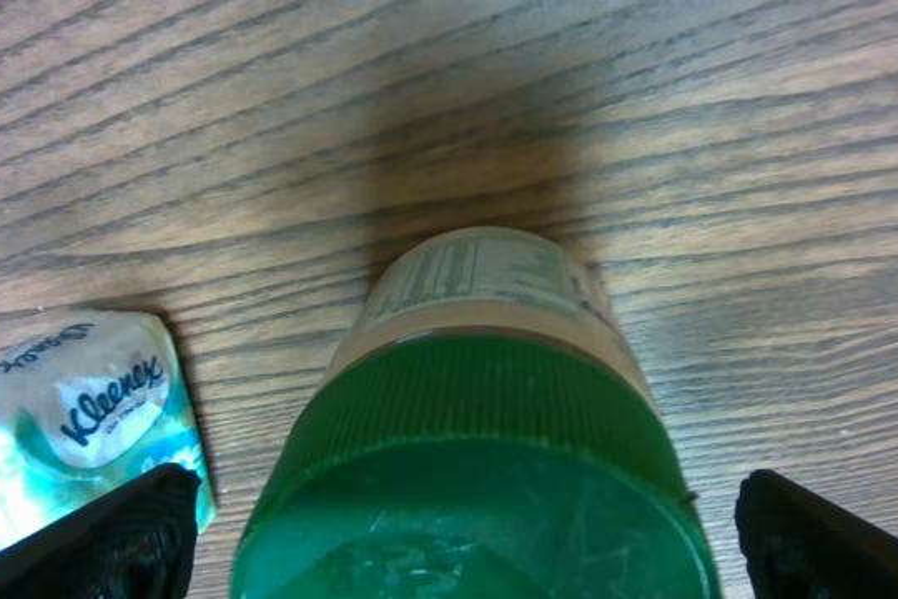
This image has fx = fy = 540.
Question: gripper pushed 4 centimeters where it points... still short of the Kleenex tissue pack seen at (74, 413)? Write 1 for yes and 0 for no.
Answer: 0

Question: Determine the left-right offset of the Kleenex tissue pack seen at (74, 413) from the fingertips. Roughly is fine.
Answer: Left: 9 centimeters.

